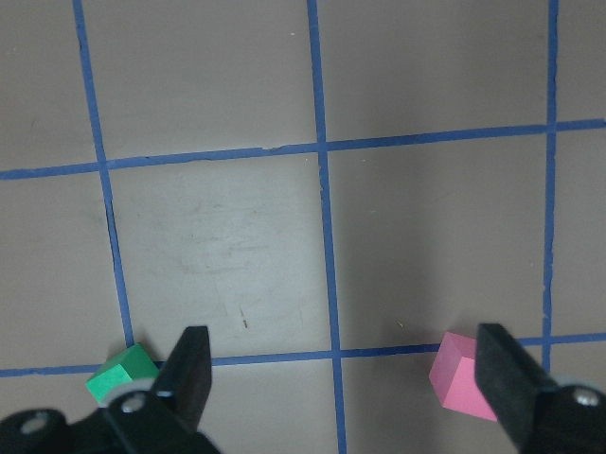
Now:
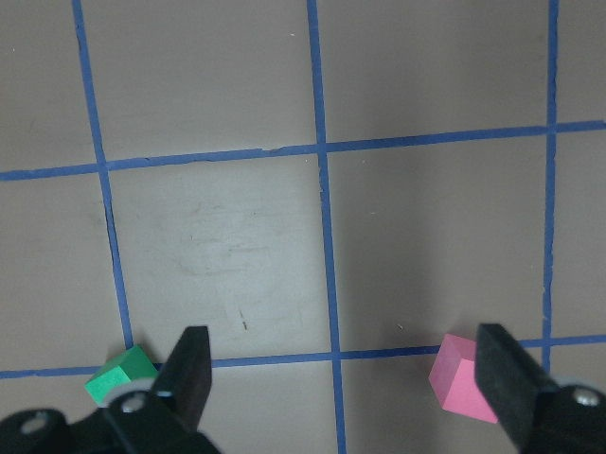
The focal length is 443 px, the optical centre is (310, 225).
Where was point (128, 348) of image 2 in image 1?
[129, 346]
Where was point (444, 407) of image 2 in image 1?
[444, 405]
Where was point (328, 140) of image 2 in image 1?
[328, 139]
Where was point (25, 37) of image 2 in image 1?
[25, 36]
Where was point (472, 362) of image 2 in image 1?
[472, 360]
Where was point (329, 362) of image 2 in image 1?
[330, 360]
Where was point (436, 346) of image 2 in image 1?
[437, 344]
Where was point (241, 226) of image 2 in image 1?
[242, 225]
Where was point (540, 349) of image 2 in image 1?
[540, 347]
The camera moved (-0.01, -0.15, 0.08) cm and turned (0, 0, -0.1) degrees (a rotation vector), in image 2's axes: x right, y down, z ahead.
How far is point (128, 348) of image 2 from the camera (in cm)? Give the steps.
In image 1: (129, 346)
Lens distortion: small
Without the rotation = (129, 346) rotated by (0, 0, 0.1) degrees = (129, 346)
Shift in y = 346 - 348 = -2 px, too small to triangulate
Depth by eye ≈ 51.5 cm
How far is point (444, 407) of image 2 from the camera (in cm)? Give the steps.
In image 1: (444, 405)
Lens distortion: small
Without the rotation = (444, 405) rotated by (0, 0, 0.1) degrees = (444, 405)
Shift in y = 405 - 407 = -2 px, too small to triangulate
Depth by eye ≈ 45.8 cm
